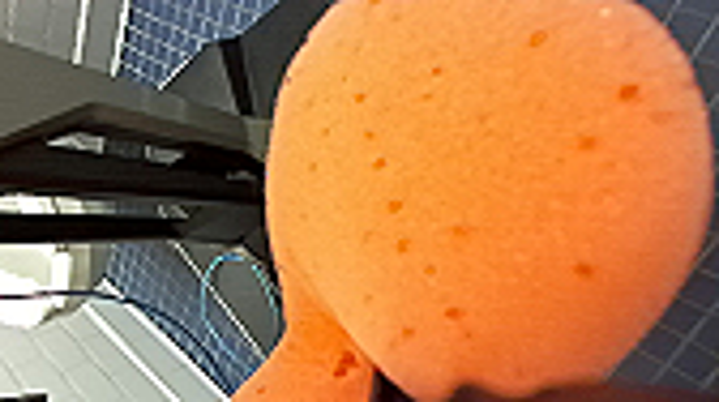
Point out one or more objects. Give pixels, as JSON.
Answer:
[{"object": "sponge", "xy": [481, 194]}]

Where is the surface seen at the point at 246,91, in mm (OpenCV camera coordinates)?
(-158, -173, 572)

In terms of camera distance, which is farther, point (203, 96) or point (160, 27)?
point (160, 27)

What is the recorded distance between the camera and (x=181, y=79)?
0.61 m

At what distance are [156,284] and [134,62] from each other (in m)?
0.65

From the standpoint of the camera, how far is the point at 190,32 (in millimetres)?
960

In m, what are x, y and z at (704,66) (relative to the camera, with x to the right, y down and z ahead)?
(0.472, -0.184, 0.492)

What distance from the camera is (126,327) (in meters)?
1.08

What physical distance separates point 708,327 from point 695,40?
0.41m

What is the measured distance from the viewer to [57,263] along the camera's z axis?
58.8 cm

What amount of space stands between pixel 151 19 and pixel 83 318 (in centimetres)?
86.2

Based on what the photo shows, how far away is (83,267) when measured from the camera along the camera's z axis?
0.61m

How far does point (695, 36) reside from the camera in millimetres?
494

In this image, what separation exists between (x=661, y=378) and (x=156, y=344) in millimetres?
1177

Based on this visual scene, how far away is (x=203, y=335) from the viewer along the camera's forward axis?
100.5 cm

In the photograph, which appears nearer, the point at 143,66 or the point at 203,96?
the point at 203,96

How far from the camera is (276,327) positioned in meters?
0.51
